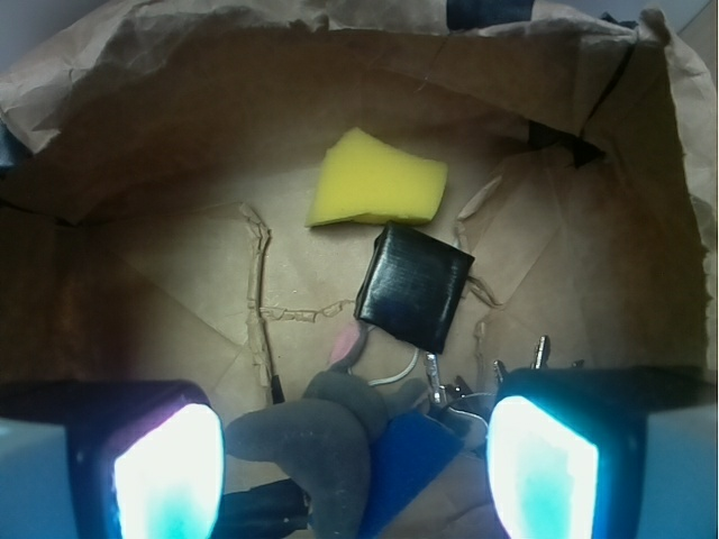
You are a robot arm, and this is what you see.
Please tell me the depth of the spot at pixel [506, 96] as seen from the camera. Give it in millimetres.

The depth is 125 millimetres.

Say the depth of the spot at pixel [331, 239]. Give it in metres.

The camera is 0.186 metres from the spot at pixel [331, 239].

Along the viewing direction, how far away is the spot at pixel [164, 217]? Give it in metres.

Depth: 0.187 metres.

